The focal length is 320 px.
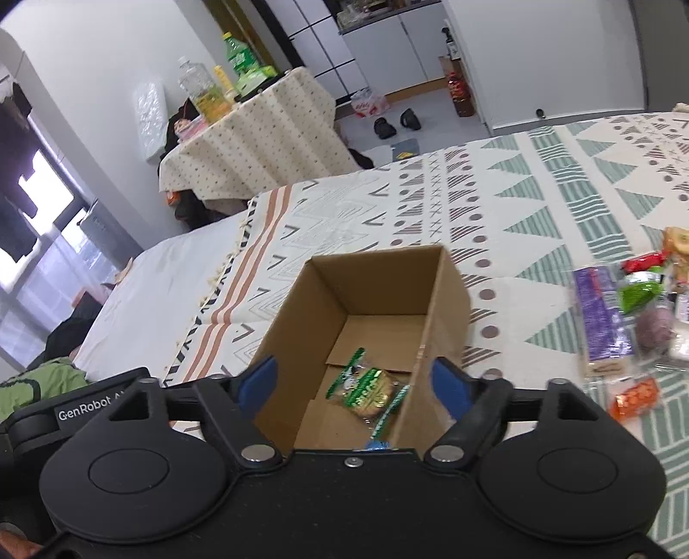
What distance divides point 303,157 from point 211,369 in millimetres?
625

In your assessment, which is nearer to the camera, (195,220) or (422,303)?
(422,303)

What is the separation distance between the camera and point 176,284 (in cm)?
72.7

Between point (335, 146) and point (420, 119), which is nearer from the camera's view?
point (335, 146)

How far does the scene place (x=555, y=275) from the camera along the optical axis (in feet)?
0.97

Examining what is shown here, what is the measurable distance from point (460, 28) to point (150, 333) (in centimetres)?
158.2

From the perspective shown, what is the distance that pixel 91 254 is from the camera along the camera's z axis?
1976 mm

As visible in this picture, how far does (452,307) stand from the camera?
24.8cm

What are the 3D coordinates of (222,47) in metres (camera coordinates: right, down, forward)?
(-0.723, -1.295, 1.305)

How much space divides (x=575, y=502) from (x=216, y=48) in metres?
1.95

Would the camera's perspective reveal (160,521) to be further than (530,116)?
No

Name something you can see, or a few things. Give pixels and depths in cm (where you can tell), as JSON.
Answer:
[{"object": "red packet", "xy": [643, 260]}, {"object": "cardboard box", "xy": [443, 310], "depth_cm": 23.3}, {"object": "bright green packet", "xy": [639, 295]}, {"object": "orange packet", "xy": [635, 395]}, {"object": "long purple packet", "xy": [600, 318], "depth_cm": 21.8}, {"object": "blue packet", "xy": [378, 445]}]

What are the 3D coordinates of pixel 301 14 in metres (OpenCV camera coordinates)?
(-0.502, -2.557, 2.237)

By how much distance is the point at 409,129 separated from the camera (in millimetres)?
1857

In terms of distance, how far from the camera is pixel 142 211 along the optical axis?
1353mm

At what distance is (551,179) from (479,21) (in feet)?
3.76

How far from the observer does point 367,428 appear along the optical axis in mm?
274

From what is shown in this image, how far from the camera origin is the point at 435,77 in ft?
7.08
